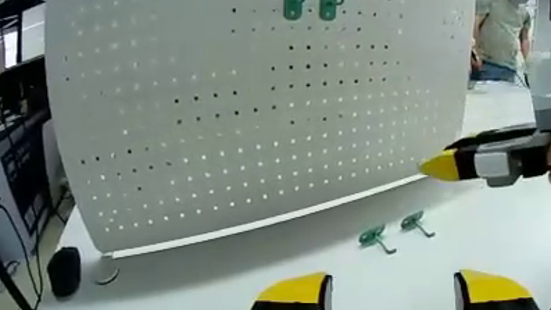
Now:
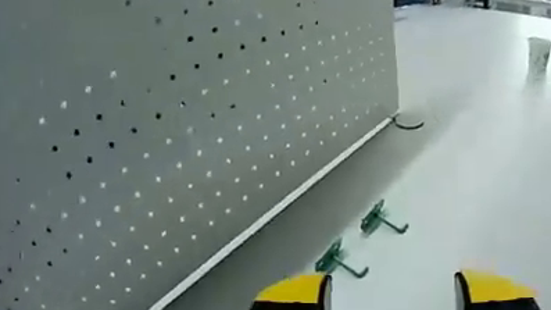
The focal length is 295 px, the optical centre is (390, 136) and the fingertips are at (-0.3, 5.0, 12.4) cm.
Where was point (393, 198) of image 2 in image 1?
[431, 215]
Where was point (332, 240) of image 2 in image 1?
[377, 224]
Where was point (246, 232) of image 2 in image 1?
[307, 210]
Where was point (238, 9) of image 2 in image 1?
[358, 54]
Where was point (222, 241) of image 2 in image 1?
[285, 209]
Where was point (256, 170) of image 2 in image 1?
[328, 168]
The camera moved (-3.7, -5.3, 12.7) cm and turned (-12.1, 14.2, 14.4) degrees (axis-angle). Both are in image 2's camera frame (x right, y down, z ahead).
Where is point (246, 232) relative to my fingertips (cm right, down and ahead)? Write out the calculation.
Same point in image 1: (307, 210)
Lens distortion: too large to triangulate
Depth ≈ 30.2 cm
Right of the camera ≈ -16.9 cm
Down from the camera ≈ 11.3 cm
From the fingertips = (right, down, depth) − fingertips = (-16.9, 11.3, 30.2) − (-0.3, 5.0, 12.4) = (-16.6, 6.3, 17.8) cm
Would closing now pinch that exact spot? no
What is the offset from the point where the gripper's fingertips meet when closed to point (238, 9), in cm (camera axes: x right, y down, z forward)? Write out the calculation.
Same point in image 1: (358, 54)
Lens distortion: too large to triangulate
Depth ≈ 23.0 cm
Right of the camera ≈ -14.3 cm
Down from the camera ≈ -11.9 cm
From the fingertips = (right, down, depth) − fingertips = (-14.3, -11.9, 23.0) − (-0.3, 5.0, 12.4) = (-14.0, -16.9, 10.6) cm
Would closing now pinch that exact spot? no
